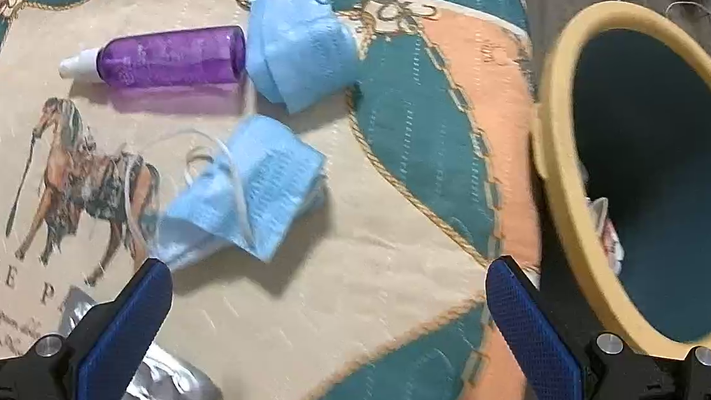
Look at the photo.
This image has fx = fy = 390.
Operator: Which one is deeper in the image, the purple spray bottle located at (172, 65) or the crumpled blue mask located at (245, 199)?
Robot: The purple spray bottle is more distant.
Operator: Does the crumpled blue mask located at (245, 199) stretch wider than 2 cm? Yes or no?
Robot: Yes.
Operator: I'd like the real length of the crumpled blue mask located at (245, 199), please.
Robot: Best guess, 7.5 cm.
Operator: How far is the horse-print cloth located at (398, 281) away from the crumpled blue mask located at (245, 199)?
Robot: It comes to 7.9 cm.
